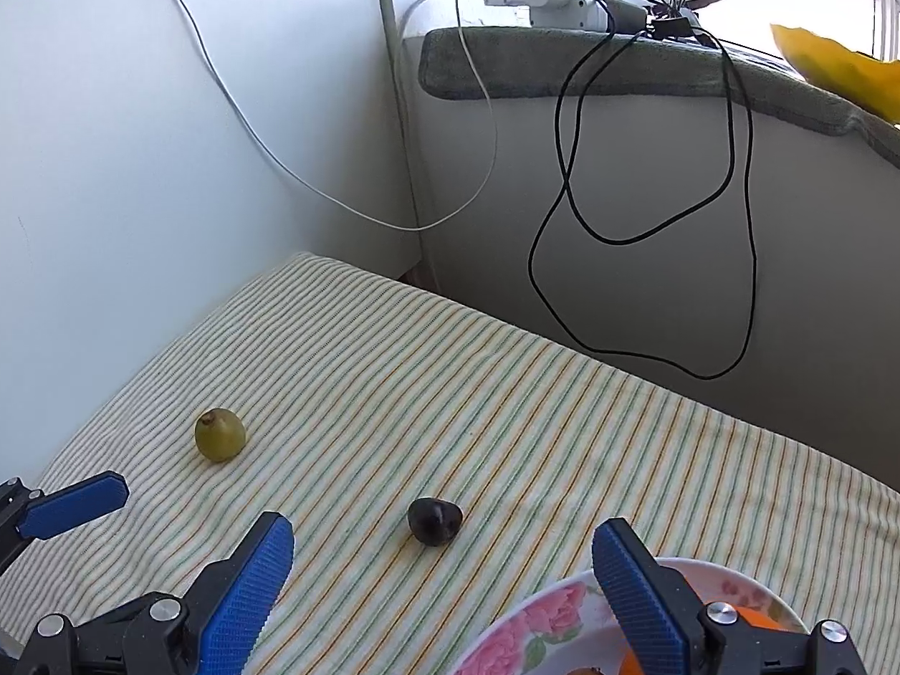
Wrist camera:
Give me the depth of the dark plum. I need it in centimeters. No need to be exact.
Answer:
20 cm.
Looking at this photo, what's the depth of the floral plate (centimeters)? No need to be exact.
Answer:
15 cm.
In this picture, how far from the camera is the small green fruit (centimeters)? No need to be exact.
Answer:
25 cm.
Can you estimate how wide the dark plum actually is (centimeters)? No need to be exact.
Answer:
3 cm.
